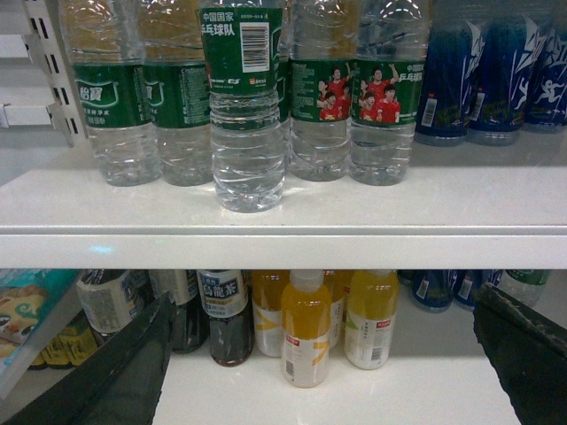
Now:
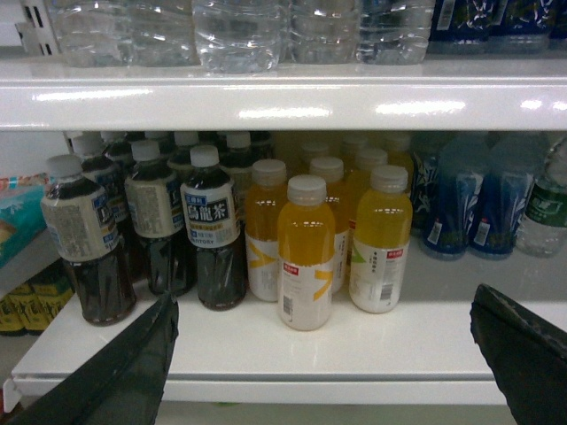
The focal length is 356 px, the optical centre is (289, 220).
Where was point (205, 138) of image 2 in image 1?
hidden
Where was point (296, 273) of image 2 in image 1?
[297, 344]
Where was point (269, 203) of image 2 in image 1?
[273, 277]
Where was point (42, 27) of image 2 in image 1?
[67, 104]
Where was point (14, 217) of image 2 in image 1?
[45, 280]
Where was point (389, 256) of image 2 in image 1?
[378, 326]
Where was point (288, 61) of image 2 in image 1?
[291, 176]
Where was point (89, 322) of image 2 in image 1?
hidden
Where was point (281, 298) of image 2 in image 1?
[284, 361]
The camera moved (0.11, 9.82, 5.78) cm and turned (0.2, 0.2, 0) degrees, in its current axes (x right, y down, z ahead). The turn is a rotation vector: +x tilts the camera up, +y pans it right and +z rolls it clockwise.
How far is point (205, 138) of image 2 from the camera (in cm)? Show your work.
In image 1: hidden, so can't triangulate
Depth ≈ 47.0 cm
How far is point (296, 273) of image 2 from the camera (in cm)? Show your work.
In image 1: (297, 344)
Lens distortion: small
With the camera's turn undone = (297, 344) rotated by (-0.2, -0.2, 0) degrees = (296, 345)
Shift in y = 345 - 273 = 72 px
Pixels from centre = 345 - 220 = 125 px
Depth = (focal length · move down - pixels from centre · move ahead) / shift = (356 · 9.82 - 125 · 5.78) / 72 = (3495.92 - 722.5) / 72 = 2773.42 / 72 = 38.5 cm
